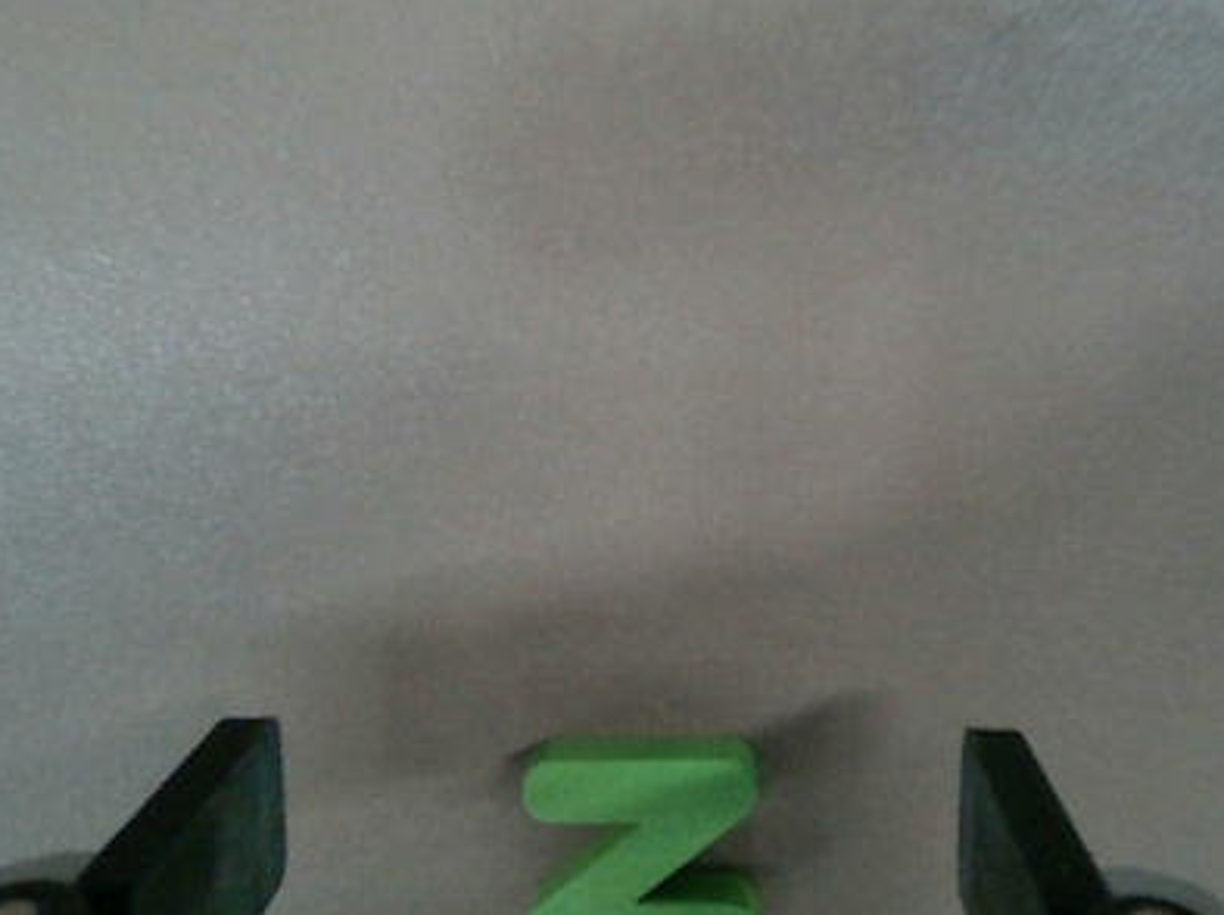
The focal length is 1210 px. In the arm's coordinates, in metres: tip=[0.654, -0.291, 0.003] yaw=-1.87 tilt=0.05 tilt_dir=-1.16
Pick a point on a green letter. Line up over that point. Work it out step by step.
Green letter: pixel (630, 904)
Going straight down, the gripper lands at: (622, 787)
Offset right in the picture ≈ 0.001 m
Offset up in the picture ≈ -0.016 m
Picture right, in the arm's axes = (cos(yaw), sin(yaw)) = (cos(-1.87), sin(-1.87)) = (-0.295, -0.956)
Picture up, in the arm's axes = (-sin(yaw), cos(yaw)) = (0.956, -0.295)
Move = offset right × picture right + offset up × picture up = 0.001 × (-0.295, -0.956) + (-0.016) × (0.956, -0.295) = (-0.016, 0.004) m
Goal = tip + move = (0.654, -0.291) + (-0.016, 0.004) = (0.638, -0.287) m
Length of the move = √((-0.016)² + 0.004²) = 0.016 m
Lined up already (within 0.02 m)? 0.016 < 0.02, so yes
